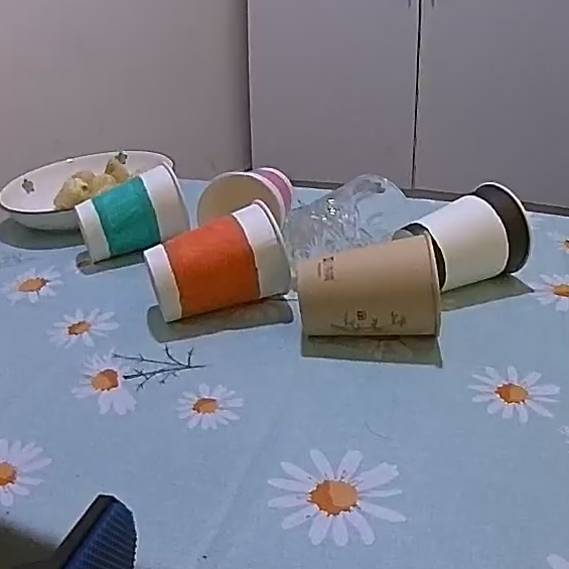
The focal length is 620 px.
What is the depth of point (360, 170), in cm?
180.4
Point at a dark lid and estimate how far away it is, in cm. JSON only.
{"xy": [513, 229], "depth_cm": 45.6}
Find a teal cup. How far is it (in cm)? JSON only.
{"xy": [133, 212], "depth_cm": 49.9}
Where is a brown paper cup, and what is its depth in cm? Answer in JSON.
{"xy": [370, 295], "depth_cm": 38.3}
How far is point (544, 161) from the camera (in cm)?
165.7
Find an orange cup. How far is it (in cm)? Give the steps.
Pixel: (219, 273)
Endpoints: (152, 281), (284, 244)
Apparent span = √((284 - 152)² + (281 - 244)²) = 137 px
Physical span ≈ 9.3 cm
Distance = focal length × physical span / apparent span = 620 × 9.3 / 137 = 42.1 cm
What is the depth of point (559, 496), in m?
0.29
